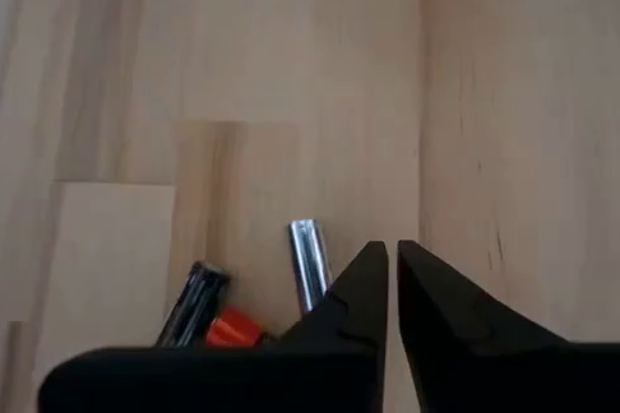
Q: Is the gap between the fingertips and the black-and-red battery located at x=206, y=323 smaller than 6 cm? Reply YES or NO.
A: NO
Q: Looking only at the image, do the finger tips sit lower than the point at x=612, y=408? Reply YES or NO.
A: NO
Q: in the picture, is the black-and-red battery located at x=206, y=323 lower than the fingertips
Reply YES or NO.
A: YES
